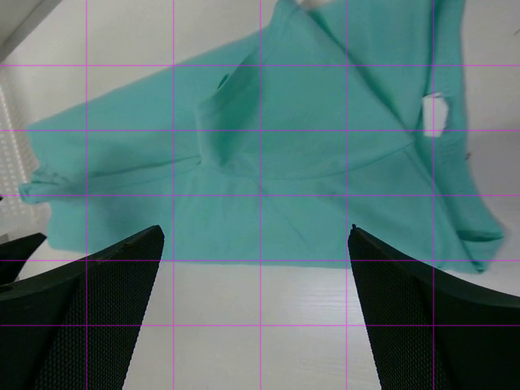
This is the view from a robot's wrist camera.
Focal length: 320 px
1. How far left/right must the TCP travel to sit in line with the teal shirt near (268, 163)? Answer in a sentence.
To be in line with the teal shirt near (268, 163), the fingertips should slide 0.6 centimeters to the right.
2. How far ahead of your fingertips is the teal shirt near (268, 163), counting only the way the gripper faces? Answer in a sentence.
Ignoring sideways offset, the teal shirt near (268, 163) is ahead of the fingertips along the tool axis by 12.5 centimeters.
